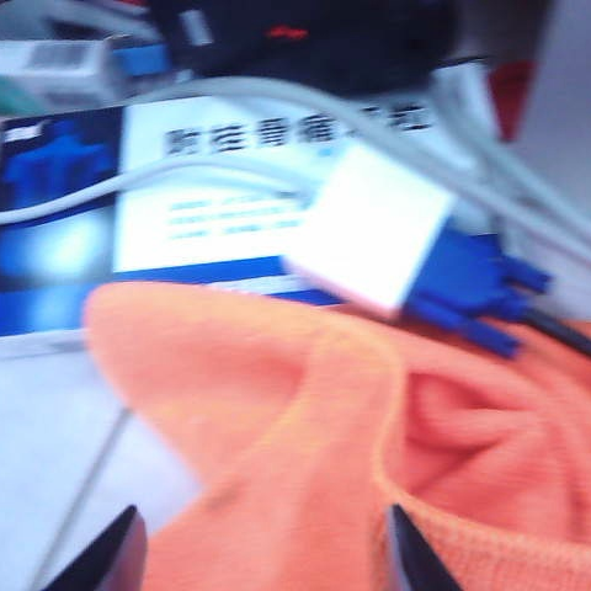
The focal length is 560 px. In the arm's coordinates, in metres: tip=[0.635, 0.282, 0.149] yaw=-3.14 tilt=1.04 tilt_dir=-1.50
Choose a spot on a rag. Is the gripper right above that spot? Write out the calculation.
Rag: at (470, 468)
Going straight down, the gripper lands at: (311, 540)
Offset right in the image ≈ 0.045 m
Offset up in the image ≈ 0.020 m
Image right, in the arm's axes = (cos(yaw), sin(yaw)) = (cos(-3.14), sin(-3.14)) = (-1.000, -0.002)
Image up, in the arm's axes = (-sin(yaw), cos(yaw)) = (0.002, -1.000)
Move = offset right * image right + offset up * image up = 0.045 * (-1.000, -0.002) + 0.020 * (0.002, -1.000) = (-0.045, -0.020) m
Goal = tip + move = (0.635, 0.282) + (-0.045, -0.020) = (0.590, 0.262) m
Distance to move = sqrt((-0.045)^2 + (-0.020)^2) = 0.049 m
Lined up (within 0.02 m)? 0.049 >= 0.02, so no
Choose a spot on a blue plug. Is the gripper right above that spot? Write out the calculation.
Blue plug: at (453, 281)
Going straight down, the gripper lands at: (311, 540)
Offset right in the image ≈ 0.043 m
Offset up in the image ≈ 0.071 m
Image right, in the arm's axes = (cos(yaw), sin(yaw)) = (cos(-3.14), sin(-3.14)) = (-1.000, -0.002)
Image up, in the arm's axes = (-sin(yaw), cos(yaw)) = (0.002, -1.000)
Move = offset right * image right + offset up * image up = 0.043 * (-1.000, -0.002) + 0.071 * (0.002, -1.000) = (-0.043, -0.071) m
Goal = tip + move = (0.635, 0.282) + (-0.043, -0.071) = (0.592, 0.211) m
Distance to move = sqrt((-0.043)^2 + (-0.071)^2) = 0.083 m
Lined up (within 0.02 m)? 0.083 >= 0.02, so no
